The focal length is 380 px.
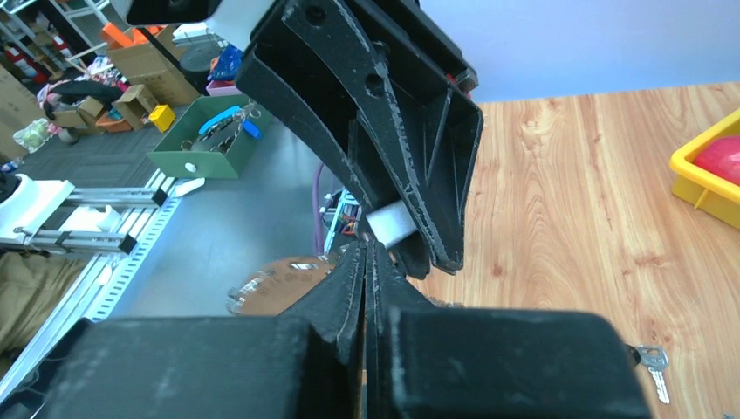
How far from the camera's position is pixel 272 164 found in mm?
724

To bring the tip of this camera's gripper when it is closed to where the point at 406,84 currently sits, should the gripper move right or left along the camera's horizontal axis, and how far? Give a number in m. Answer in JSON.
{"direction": "right", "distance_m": 0.024}

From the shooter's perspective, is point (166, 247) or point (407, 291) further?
point (166, 247)

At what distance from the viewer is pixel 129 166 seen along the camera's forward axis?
246.6 cm

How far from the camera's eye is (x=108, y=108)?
290.7cm

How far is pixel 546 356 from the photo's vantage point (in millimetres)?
32

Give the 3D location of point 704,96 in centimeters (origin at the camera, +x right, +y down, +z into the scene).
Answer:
(51.1, -16.7, 56.0)

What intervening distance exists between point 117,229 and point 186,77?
3.570ft

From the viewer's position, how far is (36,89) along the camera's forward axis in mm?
3615

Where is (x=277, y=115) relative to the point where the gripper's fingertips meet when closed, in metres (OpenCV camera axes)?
(-0.035, -0.060, 0.022)

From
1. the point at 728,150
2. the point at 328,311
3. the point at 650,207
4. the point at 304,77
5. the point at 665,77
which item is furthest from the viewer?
the point at 665,77

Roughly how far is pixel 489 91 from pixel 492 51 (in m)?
0.08

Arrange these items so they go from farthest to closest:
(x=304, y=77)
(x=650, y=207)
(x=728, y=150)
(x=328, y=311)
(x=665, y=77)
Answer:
(x=665, y=77) → (x=650, y=207) → (x=728, y=150) → (x=304, y=77) → (x=328, y=311)

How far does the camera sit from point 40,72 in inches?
155.86

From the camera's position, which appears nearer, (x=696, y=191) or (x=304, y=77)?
(x=304, y=77)

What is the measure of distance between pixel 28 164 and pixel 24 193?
116.61 inches

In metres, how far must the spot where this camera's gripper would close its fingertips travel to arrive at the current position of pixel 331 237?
0.42

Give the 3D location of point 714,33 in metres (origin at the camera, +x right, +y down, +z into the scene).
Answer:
(0.525, -0.262, 0.562)

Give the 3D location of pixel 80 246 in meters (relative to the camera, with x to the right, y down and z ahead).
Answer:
(-0.538, 0.074, 0.698)

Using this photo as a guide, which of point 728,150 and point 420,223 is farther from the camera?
point 728,150

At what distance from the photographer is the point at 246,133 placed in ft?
2.41

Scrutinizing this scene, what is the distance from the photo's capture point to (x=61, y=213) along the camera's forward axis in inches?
31.62

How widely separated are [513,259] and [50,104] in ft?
11.98

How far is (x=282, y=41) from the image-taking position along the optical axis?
0.522 feet

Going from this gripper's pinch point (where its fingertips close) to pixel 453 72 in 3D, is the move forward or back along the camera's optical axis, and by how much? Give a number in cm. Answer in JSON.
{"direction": "forward", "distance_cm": 3.5}

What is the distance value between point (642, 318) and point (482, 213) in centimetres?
21.9

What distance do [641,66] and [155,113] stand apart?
115.63 inches
